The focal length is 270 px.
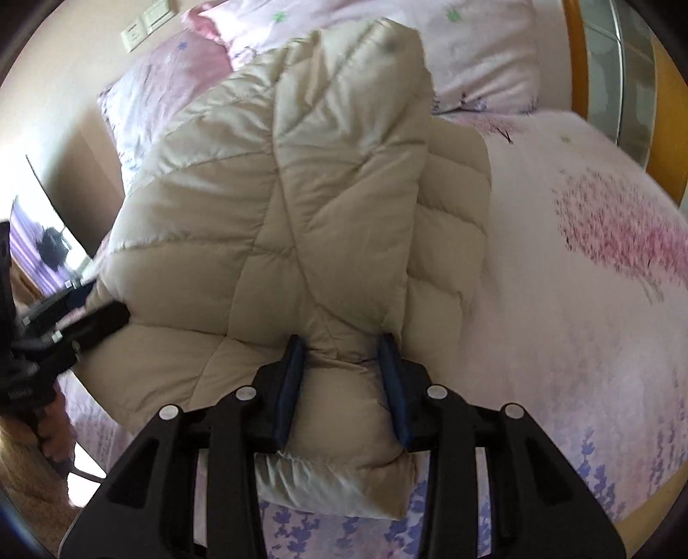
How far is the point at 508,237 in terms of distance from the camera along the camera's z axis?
16.8cm

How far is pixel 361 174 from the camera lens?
4.30 inches

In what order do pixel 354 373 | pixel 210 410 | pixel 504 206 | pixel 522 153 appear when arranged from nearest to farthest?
1. pixel 210 410
2. pixel 354 373
3. pixel 504 206
4. pixel 522 153

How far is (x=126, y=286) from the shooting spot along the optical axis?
0.358 ft

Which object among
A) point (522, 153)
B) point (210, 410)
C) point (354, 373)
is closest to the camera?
point (210, 410)

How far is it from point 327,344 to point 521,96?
49.5 cm

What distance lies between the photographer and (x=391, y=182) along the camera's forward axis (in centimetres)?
10.7

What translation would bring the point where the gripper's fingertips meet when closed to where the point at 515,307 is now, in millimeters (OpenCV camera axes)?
(103, -20, 6)

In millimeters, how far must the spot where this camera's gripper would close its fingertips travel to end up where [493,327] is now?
86

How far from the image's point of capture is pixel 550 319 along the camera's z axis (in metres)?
0.121

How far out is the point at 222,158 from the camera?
0.114m

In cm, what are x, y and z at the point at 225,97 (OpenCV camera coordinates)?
(-7.6, -11.8, 12.8)

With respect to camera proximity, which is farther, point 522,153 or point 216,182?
point 522,153

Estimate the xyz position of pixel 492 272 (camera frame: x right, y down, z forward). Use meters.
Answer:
(0.098, -0.005, 0.155)

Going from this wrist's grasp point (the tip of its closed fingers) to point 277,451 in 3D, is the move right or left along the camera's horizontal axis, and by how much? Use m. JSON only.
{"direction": "left", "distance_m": 0.020}

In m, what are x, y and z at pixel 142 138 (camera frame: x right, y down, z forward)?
(-0.444, -0.314, 0.393)

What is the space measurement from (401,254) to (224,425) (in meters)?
0.091

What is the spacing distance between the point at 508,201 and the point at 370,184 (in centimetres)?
16.1

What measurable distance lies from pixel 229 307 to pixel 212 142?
0.290 ft

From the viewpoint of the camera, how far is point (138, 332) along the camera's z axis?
0.347 feet

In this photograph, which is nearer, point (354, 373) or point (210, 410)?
point (210, 410)

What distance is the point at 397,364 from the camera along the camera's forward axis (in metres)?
0.091

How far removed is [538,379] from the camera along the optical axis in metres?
0.105

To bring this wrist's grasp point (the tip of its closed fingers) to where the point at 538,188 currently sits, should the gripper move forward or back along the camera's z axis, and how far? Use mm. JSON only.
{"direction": "forward", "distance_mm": 63}

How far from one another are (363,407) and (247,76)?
0.201 m
